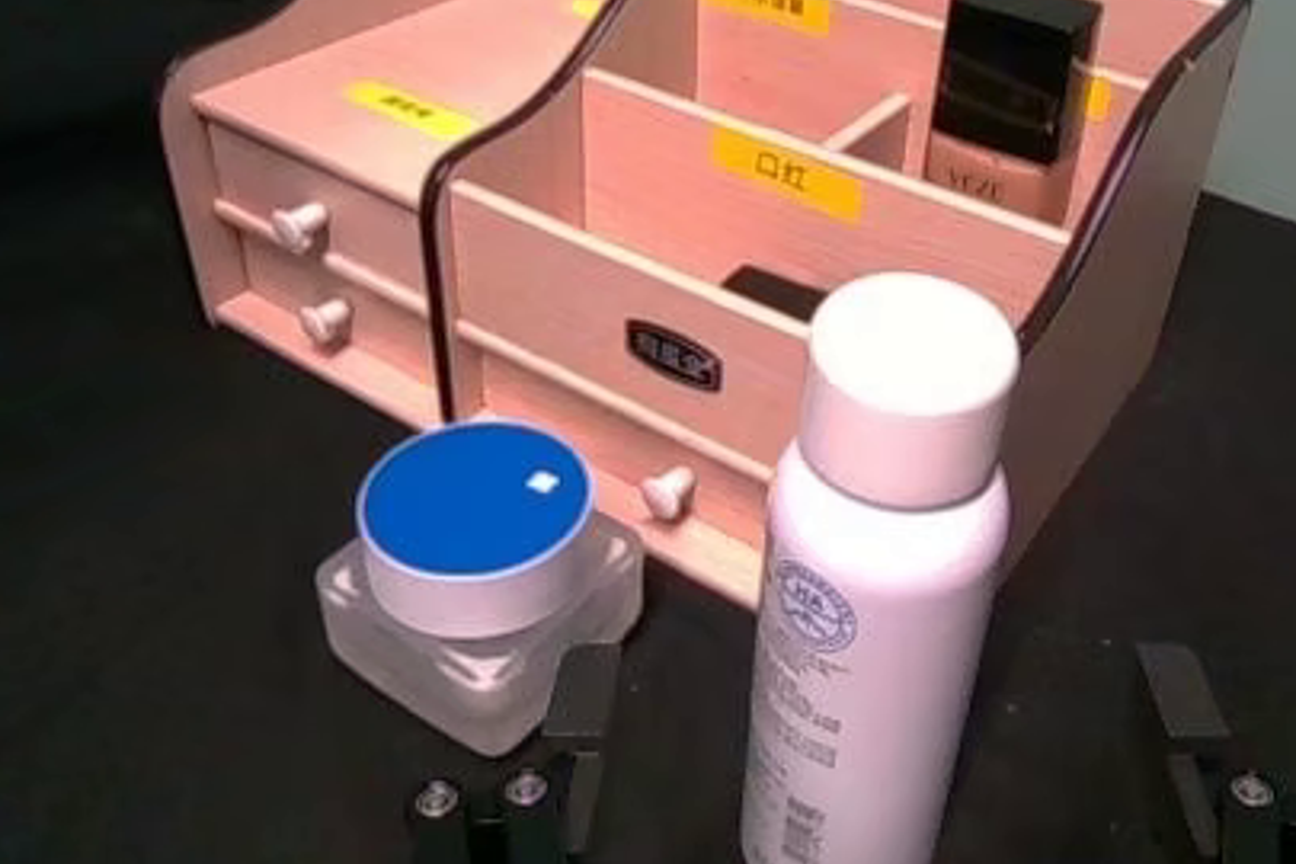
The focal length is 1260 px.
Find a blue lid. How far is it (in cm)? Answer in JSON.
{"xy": [484, 497], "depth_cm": 29.2}
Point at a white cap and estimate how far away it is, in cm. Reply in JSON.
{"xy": [910, 353], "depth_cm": 20.4}
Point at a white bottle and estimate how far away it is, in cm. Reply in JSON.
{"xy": [888, 488], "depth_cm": 20.4}
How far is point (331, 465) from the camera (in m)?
0.372
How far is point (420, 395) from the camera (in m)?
0.395
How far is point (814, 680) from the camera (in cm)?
22.7
